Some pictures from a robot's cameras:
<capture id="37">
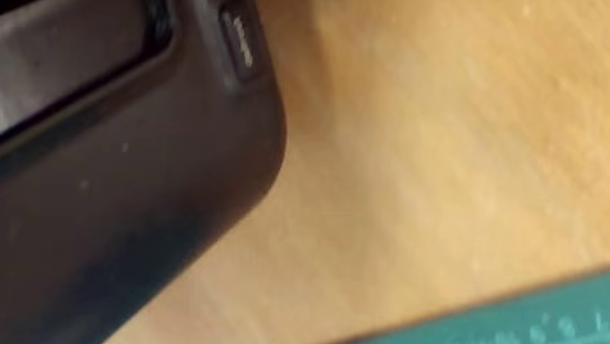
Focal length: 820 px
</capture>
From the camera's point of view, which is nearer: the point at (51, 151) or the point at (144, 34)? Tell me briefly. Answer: The point at (51, 151) sits closer.
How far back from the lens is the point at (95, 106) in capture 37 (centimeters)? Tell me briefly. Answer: It's roughly 25.3 centimetres from the lens.
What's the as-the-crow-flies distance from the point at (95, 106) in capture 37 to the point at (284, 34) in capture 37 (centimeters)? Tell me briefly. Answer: Around 12.5 centimetres, point to point.
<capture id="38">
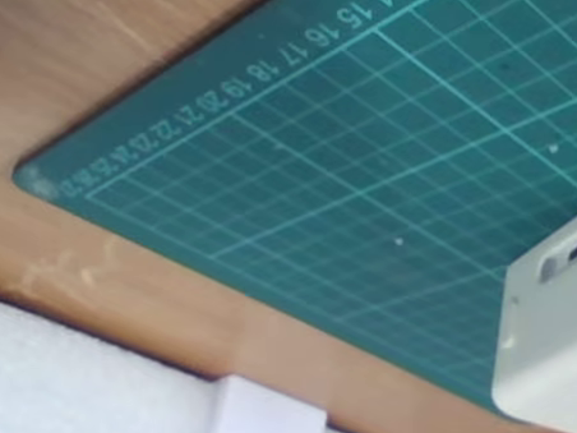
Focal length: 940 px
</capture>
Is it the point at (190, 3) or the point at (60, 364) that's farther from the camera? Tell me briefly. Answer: It's the point at (60, 364).
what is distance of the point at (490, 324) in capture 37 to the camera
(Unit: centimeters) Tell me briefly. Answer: Estimated at 34.9 centimetres.
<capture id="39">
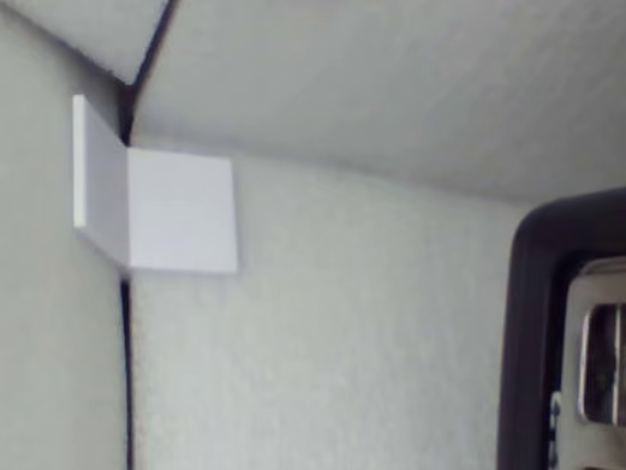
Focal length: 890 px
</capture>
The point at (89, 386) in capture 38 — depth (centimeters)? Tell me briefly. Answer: 54.2 centimetres or so.
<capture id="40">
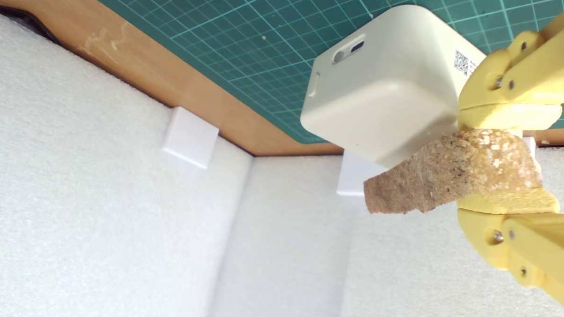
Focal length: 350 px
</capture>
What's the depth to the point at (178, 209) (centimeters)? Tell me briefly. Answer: 49.0 centimetres.
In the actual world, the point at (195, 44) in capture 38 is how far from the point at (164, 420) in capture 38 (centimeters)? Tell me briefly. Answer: I get 30.7 centimetres.
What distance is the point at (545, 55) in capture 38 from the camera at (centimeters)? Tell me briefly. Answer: 26.0 centimetres.
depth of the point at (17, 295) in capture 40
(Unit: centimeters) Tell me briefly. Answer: It's roughly 35.9 centimetres from the lens.
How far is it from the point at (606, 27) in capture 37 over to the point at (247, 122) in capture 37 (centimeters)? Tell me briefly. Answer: Straight line: 13.3 centimetres.
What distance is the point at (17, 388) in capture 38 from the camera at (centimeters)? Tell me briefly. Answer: 52.1 centimetres or so.
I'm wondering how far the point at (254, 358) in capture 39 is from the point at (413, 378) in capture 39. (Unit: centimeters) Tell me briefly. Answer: Around 11.5 centimetres.
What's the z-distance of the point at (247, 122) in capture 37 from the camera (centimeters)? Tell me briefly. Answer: 31.8 centimetres or so.
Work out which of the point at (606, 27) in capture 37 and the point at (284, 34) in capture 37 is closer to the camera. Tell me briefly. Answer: The point at (606, 27) in capture 37 is closest.
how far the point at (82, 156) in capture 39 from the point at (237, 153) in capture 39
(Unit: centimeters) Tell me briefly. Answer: I'd say 12.9 centimetres.
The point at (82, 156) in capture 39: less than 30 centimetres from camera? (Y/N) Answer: N
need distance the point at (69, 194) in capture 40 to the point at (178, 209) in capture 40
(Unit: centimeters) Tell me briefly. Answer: It comes to 14.1 centimetres.
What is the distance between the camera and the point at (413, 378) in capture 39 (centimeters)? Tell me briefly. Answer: It's about 59.9 centimetres away.
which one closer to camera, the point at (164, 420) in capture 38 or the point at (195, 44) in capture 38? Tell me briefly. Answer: The point at (195, 44) in capture 38 is closest.
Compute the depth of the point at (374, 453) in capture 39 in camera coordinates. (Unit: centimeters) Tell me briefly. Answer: Estimated at 56.1 centimetres.
